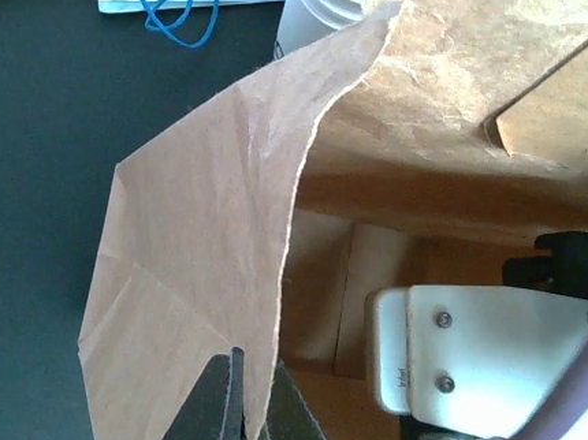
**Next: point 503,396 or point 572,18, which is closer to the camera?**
Point 572,18.

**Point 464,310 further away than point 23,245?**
no

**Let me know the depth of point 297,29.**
Looks like 395 millimetres.

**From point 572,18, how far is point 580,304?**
~112 millimetres

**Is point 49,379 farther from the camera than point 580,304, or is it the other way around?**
Point 49,379, it's more distant.

